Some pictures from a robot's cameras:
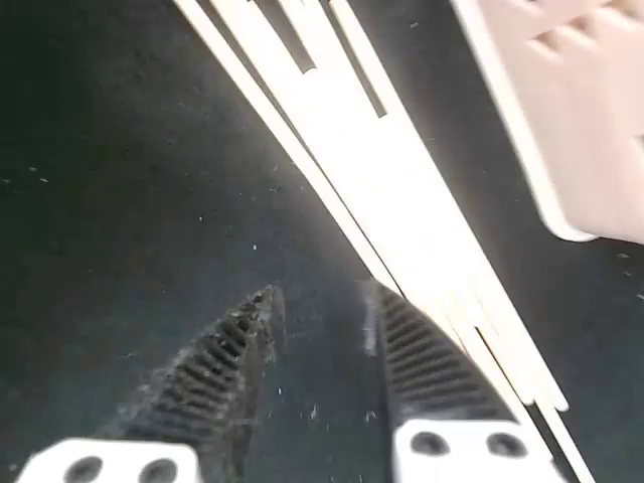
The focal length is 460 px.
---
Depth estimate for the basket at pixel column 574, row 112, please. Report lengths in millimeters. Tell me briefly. Close to 153 mm.
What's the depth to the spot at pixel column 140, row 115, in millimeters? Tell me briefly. About 163 mm from the camera.
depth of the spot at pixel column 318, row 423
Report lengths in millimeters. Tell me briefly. Roughly 191 mm.
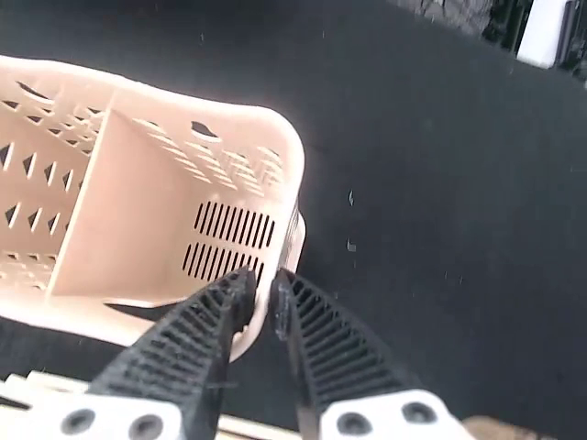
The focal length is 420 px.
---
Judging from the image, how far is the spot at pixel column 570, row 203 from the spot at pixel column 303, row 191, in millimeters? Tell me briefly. Somewhere around 200 mm.
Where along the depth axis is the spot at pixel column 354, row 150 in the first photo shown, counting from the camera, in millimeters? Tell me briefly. Looks like 175 mm.
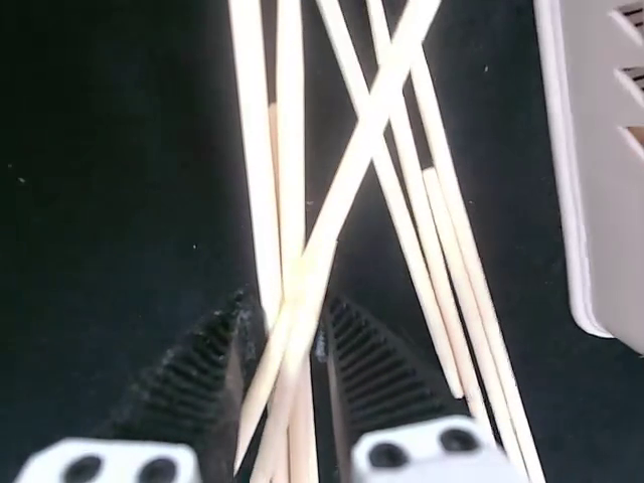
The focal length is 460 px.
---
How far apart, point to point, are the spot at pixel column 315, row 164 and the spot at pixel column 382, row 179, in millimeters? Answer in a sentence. That's roughly 22 mm.
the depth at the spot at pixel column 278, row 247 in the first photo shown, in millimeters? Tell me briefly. 178 mm or so.
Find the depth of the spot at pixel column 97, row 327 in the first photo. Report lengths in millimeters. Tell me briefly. Close to 171 mm.
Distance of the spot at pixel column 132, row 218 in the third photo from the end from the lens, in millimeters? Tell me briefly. 167 mm or so.
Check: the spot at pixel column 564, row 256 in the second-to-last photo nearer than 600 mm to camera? Yes
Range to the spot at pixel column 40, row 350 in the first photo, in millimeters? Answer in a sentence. Its depth is about 169 mm.
